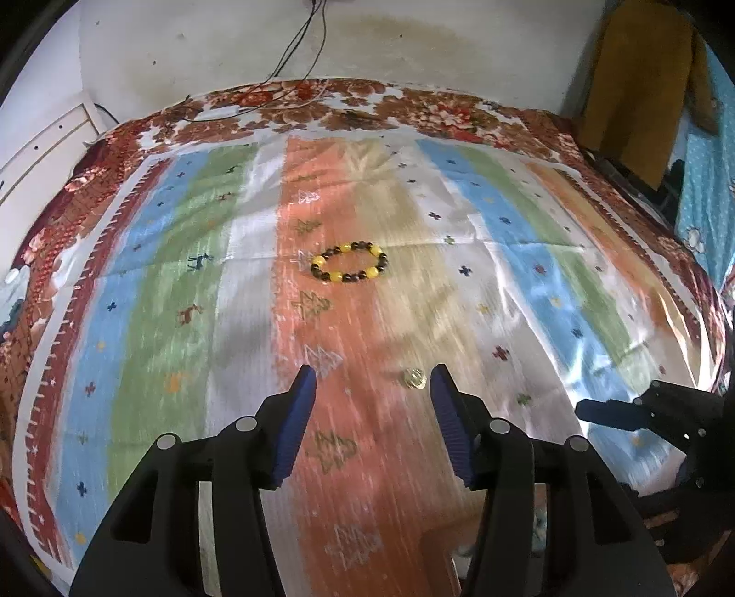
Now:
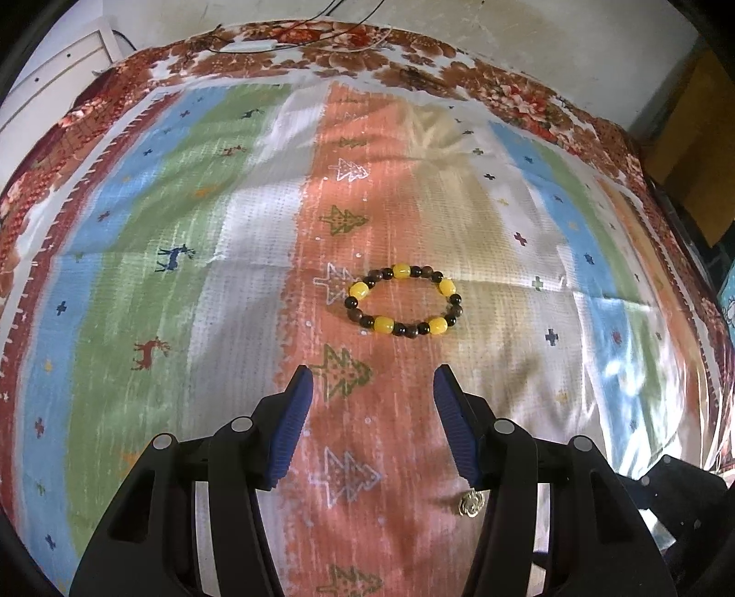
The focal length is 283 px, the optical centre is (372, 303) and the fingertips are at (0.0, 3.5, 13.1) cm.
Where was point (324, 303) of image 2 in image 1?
[298, 271]
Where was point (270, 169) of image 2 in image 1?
[254, 203]
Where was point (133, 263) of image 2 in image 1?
[171, 268]
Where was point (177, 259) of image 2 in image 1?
[201, 262]
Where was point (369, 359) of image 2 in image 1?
[329, 296]
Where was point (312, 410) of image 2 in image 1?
[295, 326]
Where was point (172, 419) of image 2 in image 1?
[205, 348]
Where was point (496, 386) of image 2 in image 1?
[421, 304]
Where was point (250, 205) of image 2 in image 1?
[245, 225]
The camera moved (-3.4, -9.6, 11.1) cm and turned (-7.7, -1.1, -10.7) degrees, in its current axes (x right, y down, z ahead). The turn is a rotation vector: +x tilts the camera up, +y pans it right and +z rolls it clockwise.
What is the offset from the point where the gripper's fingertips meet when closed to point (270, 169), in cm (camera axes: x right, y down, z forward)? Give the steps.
Same point in image 1: (254, 203)
Lens distortion: too large to triangulate
Estimated depth ≈ 25.7 cm
Right of the camera ≈ -10.6 cm
Down from the camera ≈ -14.0 cm
Offset = (right, down, depth) − fingertips = (-10.6, -14.0, 25.7) − (0.0, 3.5, 13.1) = (-10.6, -17.5, 12.6) cm
If I closed now, would that point be between the fingertips? no
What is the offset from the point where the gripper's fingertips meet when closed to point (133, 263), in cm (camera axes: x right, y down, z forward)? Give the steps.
Same point in image 1: (171, 268)
Lens distortion: too large to triangulate
Estimated depth ≈ 17.8 cm
Right of the camera ≈ -20.7 cm
Down from the camera ≈ -3.4 cm
Offset = (right, down, depth) − fingertips = (-20.7, -3.4, 17.8) − (0.0, 3.5, 13.1) = (-20.7, -6.9, 4.7) cm
If I closed now, would that point be between the fingertips? no
